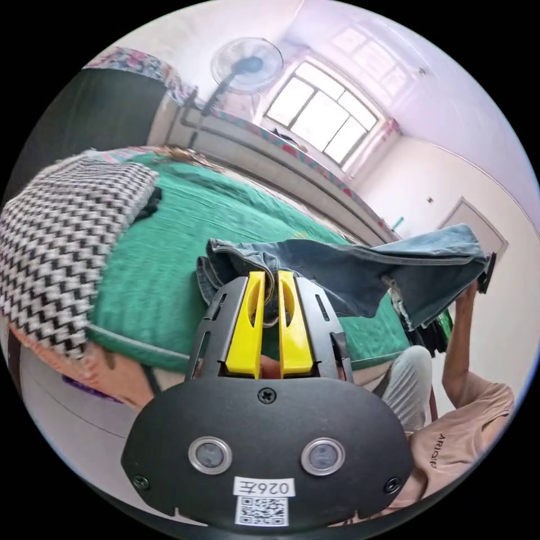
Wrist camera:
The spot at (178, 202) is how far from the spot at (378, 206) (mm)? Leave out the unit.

3911

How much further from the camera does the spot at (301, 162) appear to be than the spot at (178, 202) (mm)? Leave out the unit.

946

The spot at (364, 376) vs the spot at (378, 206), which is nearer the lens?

spot at (364, 376)

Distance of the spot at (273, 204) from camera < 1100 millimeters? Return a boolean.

True

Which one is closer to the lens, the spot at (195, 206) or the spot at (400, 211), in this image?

spot at (195, 206)

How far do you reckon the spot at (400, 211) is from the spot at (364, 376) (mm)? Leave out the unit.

3532

